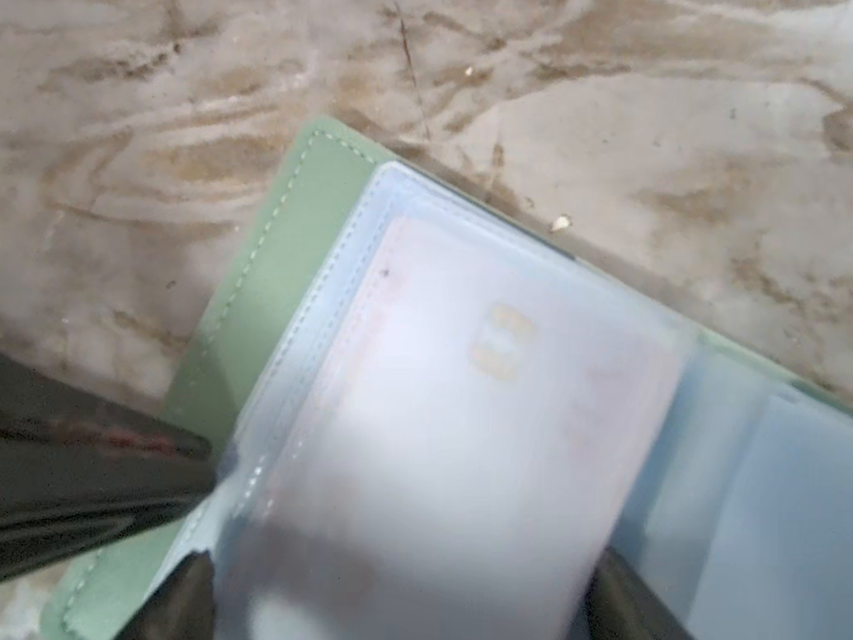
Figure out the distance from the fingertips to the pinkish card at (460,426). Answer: Looks like 0.026 m.
